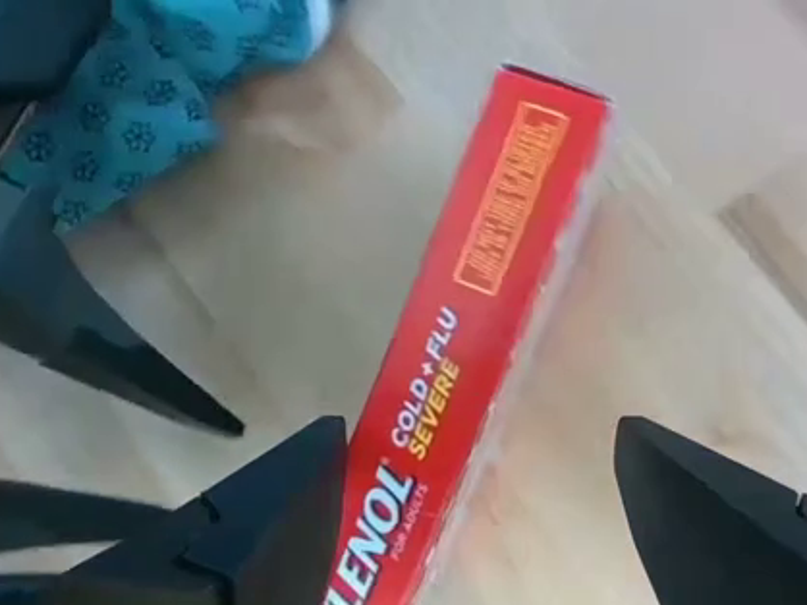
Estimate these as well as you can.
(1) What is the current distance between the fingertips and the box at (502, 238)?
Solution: Estimated at 1.5 inches.
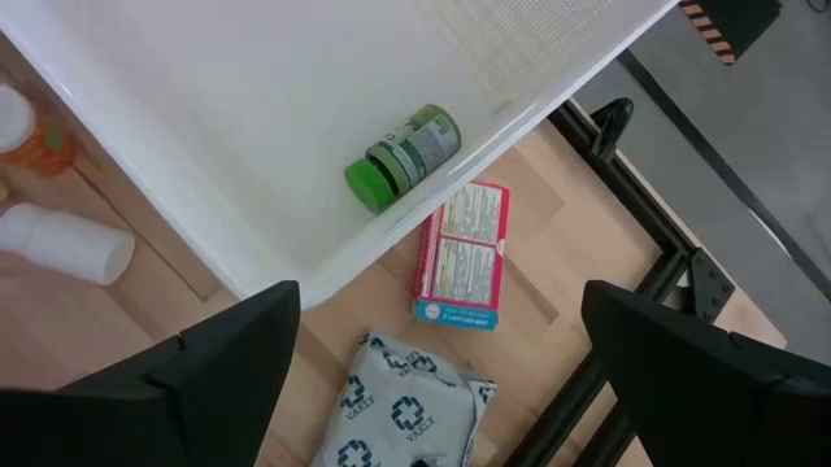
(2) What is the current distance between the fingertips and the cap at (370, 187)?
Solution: Estimated at 9.3 inches.
